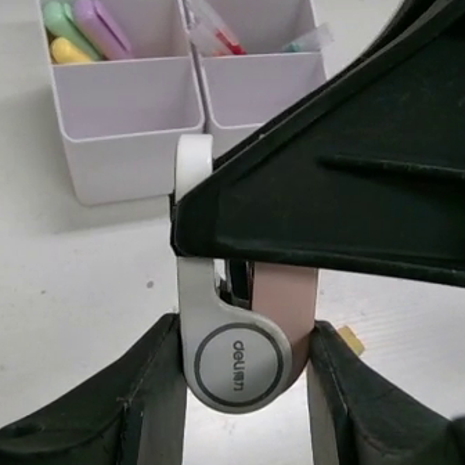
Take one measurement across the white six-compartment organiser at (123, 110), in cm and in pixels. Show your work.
Actual span: about 19.4 cm
Edge pixels: (51, 69), (314, 23)
Span in the image = sqrt((314 - 51)^2 + (69 - 23)^2) = 267 px
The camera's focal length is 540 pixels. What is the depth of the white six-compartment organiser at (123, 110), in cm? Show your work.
Depth = focal length * actual span / span in the image = 540 * 19.4 / 267 = 39.2 cm
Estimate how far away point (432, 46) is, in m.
0.112
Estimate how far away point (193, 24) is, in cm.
37.1
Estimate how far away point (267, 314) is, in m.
0.126
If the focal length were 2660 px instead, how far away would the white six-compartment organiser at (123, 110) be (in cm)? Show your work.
Depth = focal length * actual span / span in the image = 2660 * 19.4 / 267 = 193.3 cm
